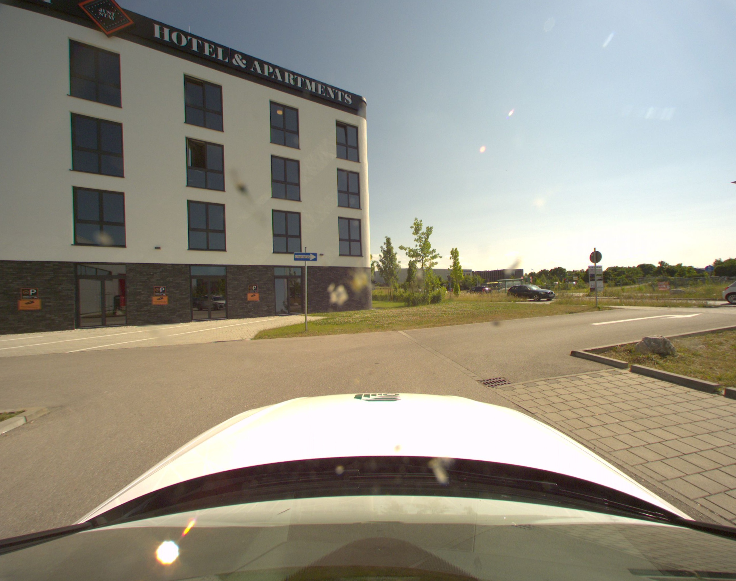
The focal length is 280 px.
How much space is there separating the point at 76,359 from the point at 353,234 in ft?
48.1

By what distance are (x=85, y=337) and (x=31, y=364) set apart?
15.8ft

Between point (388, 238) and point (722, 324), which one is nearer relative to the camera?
point (722, 324)

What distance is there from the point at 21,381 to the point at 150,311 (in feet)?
30.7

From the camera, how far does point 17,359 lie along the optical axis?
21.4 ft

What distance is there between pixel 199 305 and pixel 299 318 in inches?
205

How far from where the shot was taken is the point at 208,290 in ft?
47.2

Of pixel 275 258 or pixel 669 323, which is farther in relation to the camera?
pixel 275 258

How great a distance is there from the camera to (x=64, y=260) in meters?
11.7

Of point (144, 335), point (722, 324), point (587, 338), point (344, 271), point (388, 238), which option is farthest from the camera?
point (388, 238)

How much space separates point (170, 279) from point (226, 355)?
964 cm

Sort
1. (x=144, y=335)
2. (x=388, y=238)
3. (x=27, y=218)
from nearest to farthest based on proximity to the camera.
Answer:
1. (x=144, y=335)
2. (x=27, y=218)
3. (x=388, y=238)

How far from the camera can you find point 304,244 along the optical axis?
16749 mm

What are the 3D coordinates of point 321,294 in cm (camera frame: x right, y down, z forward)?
(-322, 37, 1720)

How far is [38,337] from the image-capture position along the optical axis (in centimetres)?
1019

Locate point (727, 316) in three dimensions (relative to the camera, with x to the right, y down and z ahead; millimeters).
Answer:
(11261, 877, 8742)

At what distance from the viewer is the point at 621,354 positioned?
5.72m

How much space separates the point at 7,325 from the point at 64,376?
415 inches

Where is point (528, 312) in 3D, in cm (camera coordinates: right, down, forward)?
(698, 106, 1241)

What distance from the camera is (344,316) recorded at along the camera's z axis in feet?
45.7

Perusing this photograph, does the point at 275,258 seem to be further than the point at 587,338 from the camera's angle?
Yes

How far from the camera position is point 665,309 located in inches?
464

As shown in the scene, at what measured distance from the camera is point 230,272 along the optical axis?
1472 centimetres
